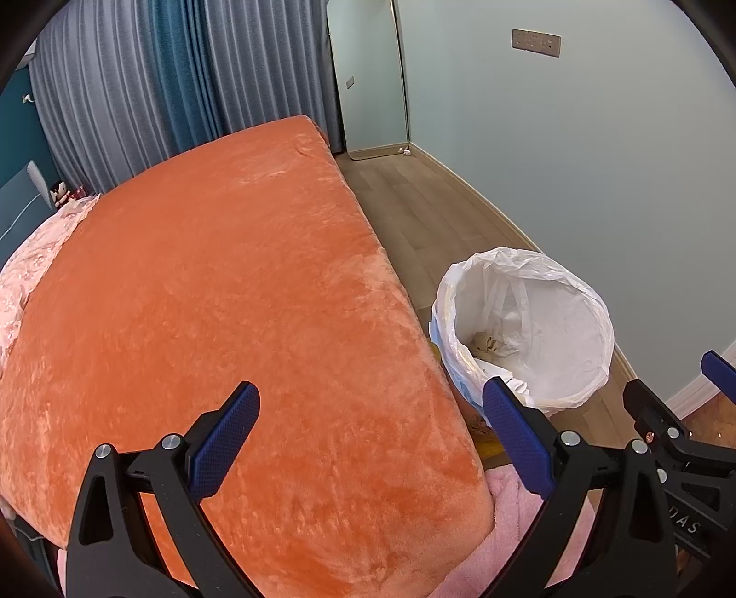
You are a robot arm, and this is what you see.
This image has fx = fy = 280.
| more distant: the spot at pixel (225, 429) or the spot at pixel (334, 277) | The spot at pixel (334, 277) |
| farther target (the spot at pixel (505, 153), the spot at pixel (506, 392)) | The spot at pixel (505, 153) |
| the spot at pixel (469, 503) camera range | 211mm |
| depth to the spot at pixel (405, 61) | 1477mm |
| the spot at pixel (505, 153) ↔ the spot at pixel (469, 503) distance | 1303mm |
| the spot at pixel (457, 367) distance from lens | 285mm |
